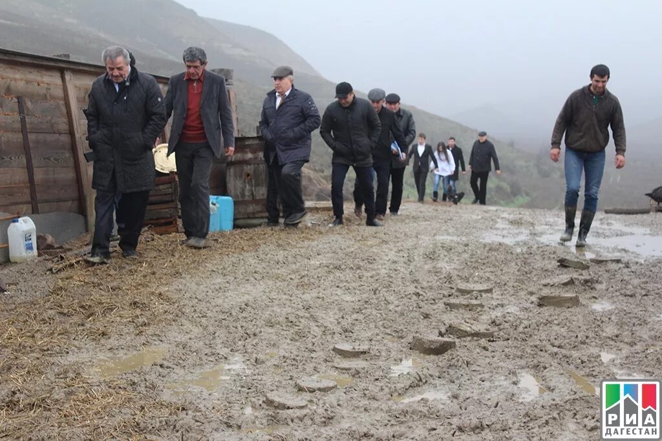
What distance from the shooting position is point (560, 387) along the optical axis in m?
3.73

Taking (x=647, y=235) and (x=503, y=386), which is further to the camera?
(x=647, y=235)

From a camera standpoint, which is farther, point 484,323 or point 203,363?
point 484,323

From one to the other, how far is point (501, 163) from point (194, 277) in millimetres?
46953

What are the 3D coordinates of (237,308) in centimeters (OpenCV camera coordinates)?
(-73, 68, 540)

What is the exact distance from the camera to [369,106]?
10062mm

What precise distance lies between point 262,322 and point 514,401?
6.98ft

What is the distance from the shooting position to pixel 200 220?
7.81 meters

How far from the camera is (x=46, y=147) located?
28.4 ft

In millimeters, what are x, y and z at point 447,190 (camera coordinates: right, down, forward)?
(3169, -812, 18953)

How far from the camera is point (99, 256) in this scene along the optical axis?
6.93 m

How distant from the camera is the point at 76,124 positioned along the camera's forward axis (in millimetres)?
9102

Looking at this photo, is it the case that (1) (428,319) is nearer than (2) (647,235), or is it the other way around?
(1) (428,319)

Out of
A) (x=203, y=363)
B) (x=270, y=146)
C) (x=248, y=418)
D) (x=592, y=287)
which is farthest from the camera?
(x=270, y=146)

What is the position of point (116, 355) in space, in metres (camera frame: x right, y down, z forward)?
(-1.37, 0.87, 4.45)

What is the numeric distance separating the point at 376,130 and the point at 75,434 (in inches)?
296

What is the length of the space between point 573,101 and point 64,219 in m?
6.54

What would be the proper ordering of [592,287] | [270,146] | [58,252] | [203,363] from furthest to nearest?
[270,146] > [58,252] > [592,287] > [203,363]

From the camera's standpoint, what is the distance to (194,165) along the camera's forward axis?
782cm

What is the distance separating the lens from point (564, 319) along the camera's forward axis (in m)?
5.10

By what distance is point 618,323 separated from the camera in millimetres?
4961

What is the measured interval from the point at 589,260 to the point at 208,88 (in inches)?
178

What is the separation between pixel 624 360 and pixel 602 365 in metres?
0.19
